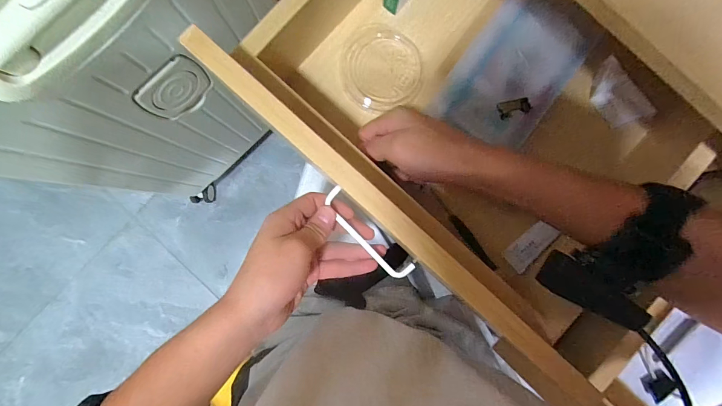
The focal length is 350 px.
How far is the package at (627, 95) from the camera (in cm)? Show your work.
Opposite edges: (601, 63), (647, 122)
True size ≈ 8.0 cm
Apparent size = √((647 - 601)² + (122 - 63)²) = 75 px
Depth = focal length × true size / apparent size = 350 × 8.0 / 75 = 37.3 cm
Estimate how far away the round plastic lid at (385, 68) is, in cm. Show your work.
Opposite edges: (380, 23), (380, 112)
True size ≈ 9.5 cm
Apparent size = 112 - 23 = 89 px
Depth = focal length × true size / apparent size = 350 × 9.5 / 89 = 37.4 cm
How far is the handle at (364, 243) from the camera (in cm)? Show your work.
Opposite edges: (327, 194), (408, 274)
True size ≈ 10.2 cm
Apparent size = √((408 - 327)² + (274 - 194)²) = 114 px
Depth = focal length × true size / apparent size = 350 × 10.2 / 114 = 31.3 cm
